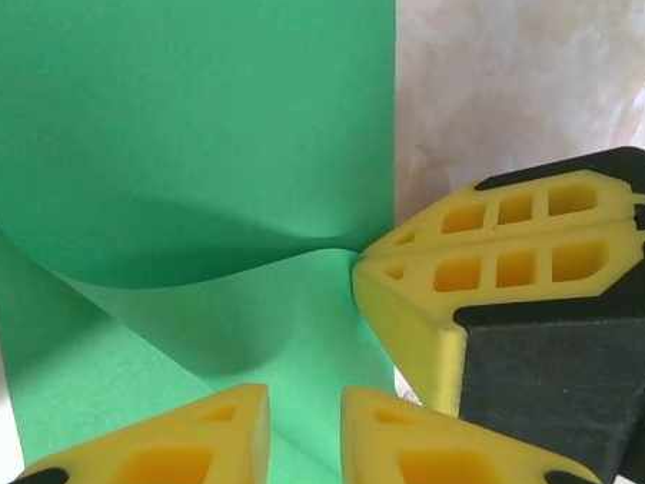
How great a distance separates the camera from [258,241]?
0.125 metres

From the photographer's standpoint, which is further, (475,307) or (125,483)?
(475,307)

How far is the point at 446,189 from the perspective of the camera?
0.526 feet

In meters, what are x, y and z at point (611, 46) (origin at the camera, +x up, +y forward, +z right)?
(0.070, 0.199, 0.103)

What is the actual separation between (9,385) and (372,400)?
6.5 centimetres

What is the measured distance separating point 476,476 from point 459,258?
0.053 metres

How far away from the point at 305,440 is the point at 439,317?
0.203 feet

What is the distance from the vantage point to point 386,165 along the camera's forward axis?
0.144 m

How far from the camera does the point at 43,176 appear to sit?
95mm

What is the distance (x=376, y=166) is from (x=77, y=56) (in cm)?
7.5

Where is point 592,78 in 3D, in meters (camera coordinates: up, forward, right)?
(0.057, 0.196, 0.094)

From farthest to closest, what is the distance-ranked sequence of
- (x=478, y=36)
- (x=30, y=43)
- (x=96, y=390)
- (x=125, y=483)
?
(x=478, y=36)
(x=96, y=390)
(x=30, y=43)
(x=125, y=483)

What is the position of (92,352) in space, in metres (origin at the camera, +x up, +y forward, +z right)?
(-0.021, 0.108, -0.044)

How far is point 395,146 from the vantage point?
0.145m

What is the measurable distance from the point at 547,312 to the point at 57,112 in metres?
0.090

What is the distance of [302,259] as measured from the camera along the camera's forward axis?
0.437ft

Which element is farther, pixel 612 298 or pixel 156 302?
pixel 156 302

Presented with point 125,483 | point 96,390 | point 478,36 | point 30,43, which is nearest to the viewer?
point 125,483

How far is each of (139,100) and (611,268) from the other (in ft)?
0.293

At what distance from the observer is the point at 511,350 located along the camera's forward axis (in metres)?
0.099

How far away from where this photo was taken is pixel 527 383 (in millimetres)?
102

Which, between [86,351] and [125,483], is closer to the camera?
[125,483]

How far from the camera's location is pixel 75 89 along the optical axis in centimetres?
9.5
